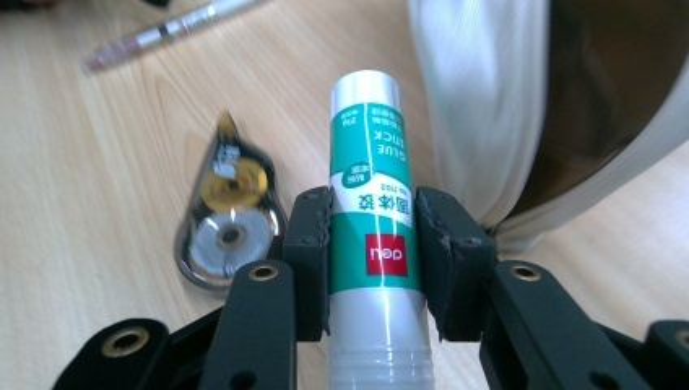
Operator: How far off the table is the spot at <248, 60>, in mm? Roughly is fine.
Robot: 0 mm
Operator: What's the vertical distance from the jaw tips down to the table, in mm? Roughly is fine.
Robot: 50 mm
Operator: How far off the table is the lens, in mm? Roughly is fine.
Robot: 150 mm
